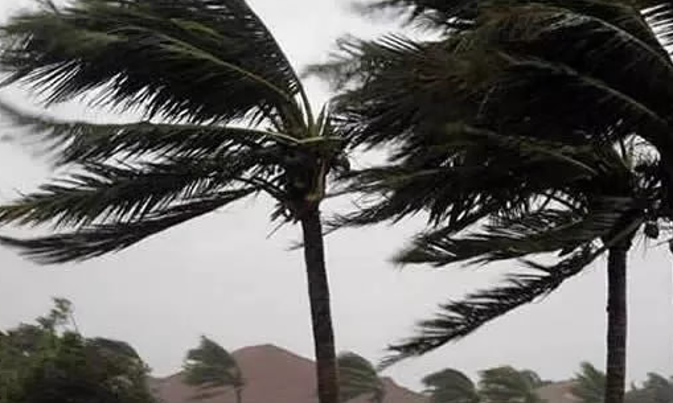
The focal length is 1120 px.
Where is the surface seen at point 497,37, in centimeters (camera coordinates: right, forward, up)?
(110, 771, 112)

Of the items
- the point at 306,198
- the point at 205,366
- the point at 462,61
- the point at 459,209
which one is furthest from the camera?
the point at 205,366

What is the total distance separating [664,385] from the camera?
66.1ft

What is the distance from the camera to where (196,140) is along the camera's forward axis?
37.9ft

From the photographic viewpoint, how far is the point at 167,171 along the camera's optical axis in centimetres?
1146

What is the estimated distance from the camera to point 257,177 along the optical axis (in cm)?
1219

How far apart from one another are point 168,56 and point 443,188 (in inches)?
126

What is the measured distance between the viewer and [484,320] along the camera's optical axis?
9970 mm

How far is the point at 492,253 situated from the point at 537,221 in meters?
0.74

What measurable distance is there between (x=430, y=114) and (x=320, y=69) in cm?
480

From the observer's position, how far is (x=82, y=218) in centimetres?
1130

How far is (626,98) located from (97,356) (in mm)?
7703

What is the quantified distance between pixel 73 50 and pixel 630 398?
13.3 meters

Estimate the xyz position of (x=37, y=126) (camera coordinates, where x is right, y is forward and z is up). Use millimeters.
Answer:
(-3112, 11653, 785)

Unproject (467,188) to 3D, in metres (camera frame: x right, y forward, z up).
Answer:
(1.14, 9.81, 0.11)

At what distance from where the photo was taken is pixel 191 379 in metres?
21.7

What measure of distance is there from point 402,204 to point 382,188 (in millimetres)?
372

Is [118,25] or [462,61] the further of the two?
[118,25]

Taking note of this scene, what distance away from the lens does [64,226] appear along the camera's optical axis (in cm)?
1144

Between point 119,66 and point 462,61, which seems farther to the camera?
point 119,66

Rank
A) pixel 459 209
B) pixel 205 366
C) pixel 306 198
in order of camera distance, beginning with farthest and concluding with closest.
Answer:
1. pixel 205 366
2. pixel 306 198
3. pixel 459 209

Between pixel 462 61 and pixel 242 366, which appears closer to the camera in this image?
pixel 462 61

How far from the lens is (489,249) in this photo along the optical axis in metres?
9.12
